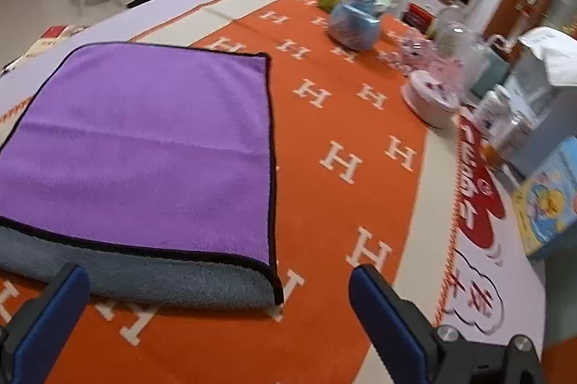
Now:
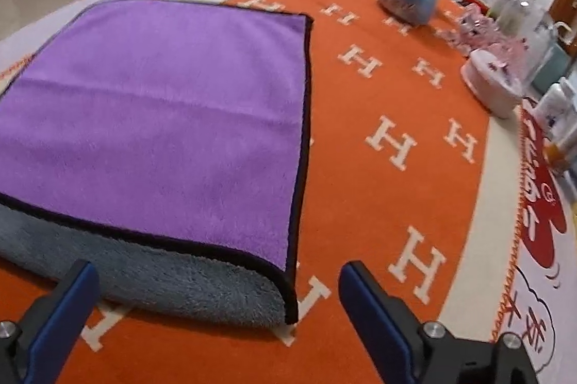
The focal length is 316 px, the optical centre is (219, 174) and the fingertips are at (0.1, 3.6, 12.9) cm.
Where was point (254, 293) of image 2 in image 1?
[251, 284]
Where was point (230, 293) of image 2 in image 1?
[234, 286]
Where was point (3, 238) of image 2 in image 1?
[43, 265]
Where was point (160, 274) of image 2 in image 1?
[181, 278]
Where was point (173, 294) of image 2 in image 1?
[192, 292]
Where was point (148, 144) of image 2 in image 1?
[151, 179]
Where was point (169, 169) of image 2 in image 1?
[171, 197]
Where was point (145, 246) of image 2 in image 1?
[167, 259]
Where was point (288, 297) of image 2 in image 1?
[276, 285]
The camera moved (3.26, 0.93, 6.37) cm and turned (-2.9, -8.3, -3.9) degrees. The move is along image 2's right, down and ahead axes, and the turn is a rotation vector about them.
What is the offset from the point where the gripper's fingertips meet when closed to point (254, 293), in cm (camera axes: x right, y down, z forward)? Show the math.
In image 1: (251, 284)
Lens distortion: small
Corrected for the turn = (251, 284) rotated by (2.9, 8.3, 3.9) degrees = (290, 272)
Parallax in x = 290 - 254 = 36 px
Pixels from centre = 290 - 219 = 71 px
Depth = (focal length * move right - pixels from centre * move ahead) / parallax = (316 * 3.26 - 71 * 6.37) / 36 = (1030.16 - 452.27) / 36 = 577.89 / 36 = 16.1 cm
Right of the camera: about 1.9 cm
Down from the camera: about 6.4 cm
Offset = (right, down, depth) - fingertips = (1.9, 6.4, 16.1) - (0.1, 3.6, 12.9) = (1.8, 2.8, 3.2) cm
Would closing now pinch that exact spot? no
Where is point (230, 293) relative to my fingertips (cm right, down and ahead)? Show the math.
In image 1: (234, 286)
Lens distortion: small
Corrected for the turn = (234, 286) rotated by (2.9, 8.3, 3.9) degrees = (273, 272)
Parallax in x = 273 - 230 = 43 px
Pixels from centre = 273 - 219 = 54 px
Depth = (focal length * move right - pixels from centre * move ahead) / parallax = (316 * 3.26 - 54 * 6.37) / 43 = (1030.16 - 343.98) / 43 = 686.18 / 43 = 16.0 cm
Right of the camera: about 0.6 cm
Down from the camera: about 6.3 cm
Offset = (right, down, depth) - fingertips = (0.6, 6.3, 16.0) - (0.1, 3.6, 12.9) = (0.5, 2.7, 3.1) cm
Would closing now pinch that exact spot? no
